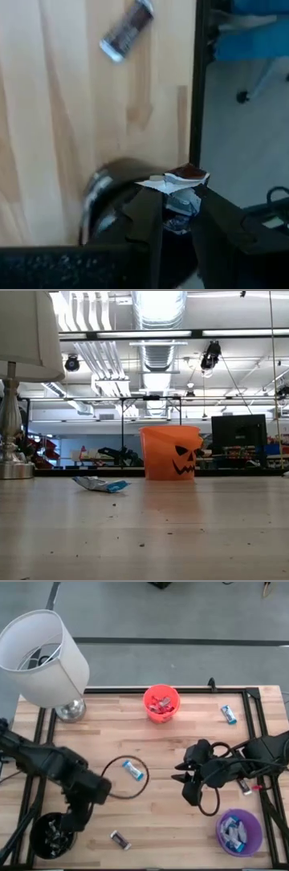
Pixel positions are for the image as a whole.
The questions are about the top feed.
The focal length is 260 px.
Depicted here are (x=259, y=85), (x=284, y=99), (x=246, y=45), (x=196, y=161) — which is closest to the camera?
(x=196, y=161)

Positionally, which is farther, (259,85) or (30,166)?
(259,85)

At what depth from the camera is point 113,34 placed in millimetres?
297

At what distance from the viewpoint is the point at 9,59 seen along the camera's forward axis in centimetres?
26.9

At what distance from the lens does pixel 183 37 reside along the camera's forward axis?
336 mm

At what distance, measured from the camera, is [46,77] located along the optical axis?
288mm

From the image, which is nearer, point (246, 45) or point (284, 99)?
point (246, 45)

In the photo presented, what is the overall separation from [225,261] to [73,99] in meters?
0.27

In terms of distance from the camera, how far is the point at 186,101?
365 mm

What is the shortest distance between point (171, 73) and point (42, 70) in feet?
0.52

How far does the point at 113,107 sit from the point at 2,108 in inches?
4.83

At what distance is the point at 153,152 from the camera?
367 millimetres

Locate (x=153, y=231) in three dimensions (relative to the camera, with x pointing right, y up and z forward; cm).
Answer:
(0.2, -2.2, 6.6)

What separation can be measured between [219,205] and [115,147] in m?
0.27

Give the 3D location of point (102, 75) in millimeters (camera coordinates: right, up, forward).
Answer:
(-50, 82, 310)

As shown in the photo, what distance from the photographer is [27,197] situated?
317mm

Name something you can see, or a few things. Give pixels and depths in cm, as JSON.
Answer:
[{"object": "small wrapped candy", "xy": [179, 178], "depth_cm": 9.8}]

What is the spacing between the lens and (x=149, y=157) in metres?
0.37
